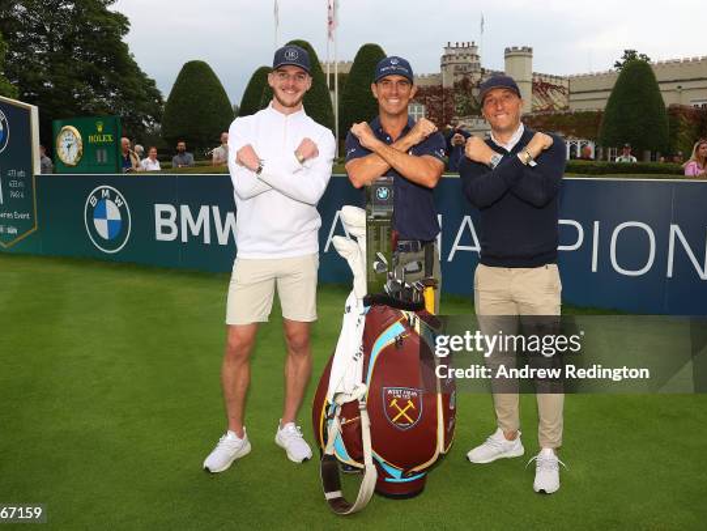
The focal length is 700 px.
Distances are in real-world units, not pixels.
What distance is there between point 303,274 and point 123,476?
149 centimetres

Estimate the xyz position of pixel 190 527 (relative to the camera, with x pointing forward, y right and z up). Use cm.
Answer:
(333, -78, -125)

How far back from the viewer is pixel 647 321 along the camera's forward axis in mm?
7386

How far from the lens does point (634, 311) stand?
7.60 meters

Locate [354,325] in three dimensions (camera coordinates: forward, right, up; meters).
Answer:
(3.37, 0.01, -0.29)

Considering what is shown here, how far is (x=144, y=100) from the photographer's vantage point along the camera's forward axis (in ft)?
144

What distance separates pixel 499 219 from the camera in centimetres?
374

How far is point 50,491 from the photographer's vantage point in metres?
3.68

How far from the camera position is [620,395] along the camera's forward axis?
5.30 m

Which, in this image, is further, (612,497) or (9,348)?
(9,348)

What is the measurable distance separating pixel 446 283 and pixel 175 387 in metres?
4.15

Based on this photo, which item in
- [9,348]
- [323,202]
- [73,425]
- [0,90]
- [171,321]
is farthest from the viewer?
[0,90]

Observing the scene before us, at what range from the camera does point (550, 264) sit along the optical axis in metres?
3.77

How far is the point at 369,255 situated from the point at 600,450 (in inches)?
80.0

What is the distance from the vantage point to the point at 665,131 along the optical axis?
32749 mm

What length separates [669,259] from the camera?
24.0ft

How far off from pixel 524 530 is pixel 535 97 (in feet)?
196

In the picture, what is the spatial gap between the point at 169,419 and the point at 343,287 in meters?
4.86

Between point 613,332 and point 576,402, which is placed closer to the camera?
point 576,402

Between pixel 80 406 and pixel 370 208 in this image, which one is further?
pixel 80 406

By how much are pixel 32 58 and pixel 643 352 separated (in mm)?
41711

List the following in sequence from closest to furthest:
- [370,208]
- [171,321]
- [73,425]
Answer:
[370,208]
[73,425]
[171,321]

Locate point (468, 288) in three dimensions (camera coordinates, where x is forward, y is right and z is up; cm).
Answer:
(854, 140, -28)
